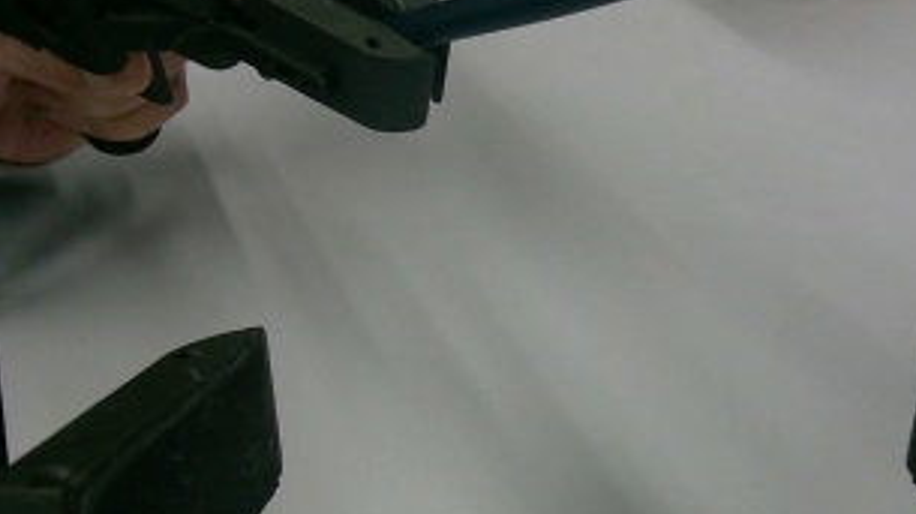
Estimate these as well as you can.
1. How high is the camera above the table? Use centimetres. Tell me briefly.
The camera is 16.7 centimeters above the table.
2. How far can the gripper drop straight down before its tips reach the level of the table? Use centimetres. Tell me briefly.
The fingertips are 6.7 centimeters off the table.
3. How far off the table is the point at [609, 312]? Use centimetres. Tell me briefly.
The point at [609, 312] is 0.0 centimeters above the table.
